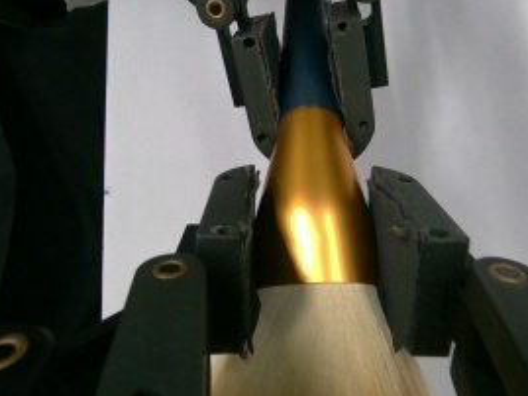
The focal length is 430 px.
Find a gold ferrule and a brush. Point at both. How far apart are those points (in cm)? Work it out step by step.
Gold ferrule: pixel (313, 228), depth ≈ 7.9 cm
Brush: pixel (324, 359), depth ≈ 6.8 cm
Offset in the image plane ≈ 2.0 cm
Depth offset = 7.9 - 6.8 = 1.1 cm
Total distance = √(offset in the image plane² + depth offset²) = √(2.0² + 1.1²) = 2.3 cm
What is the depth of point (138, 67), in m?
0.21
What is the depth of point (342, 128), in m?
0.11
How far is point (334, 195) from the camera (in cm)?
8.3
